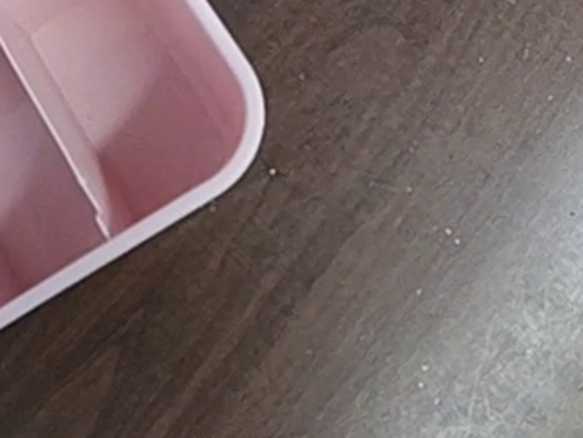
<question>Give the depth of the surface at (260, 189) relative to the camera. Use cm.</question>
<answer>roughly 28 cm</answer>
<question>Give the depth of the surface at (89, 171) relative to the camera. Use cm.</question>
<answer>roughly 23 cm</answer>
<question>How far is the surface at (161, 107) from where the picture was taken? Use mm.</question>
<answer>roughly 274 mm</answer>
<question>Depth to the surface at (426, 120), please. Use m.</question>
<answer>roughly 0.28 m</answer>
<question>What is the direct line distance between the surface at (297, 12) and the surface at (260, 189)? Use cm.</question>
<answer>roughly 8 cm</answer>
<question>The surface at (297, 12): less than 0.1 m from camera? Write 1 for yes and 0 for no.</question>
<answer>0</answer>
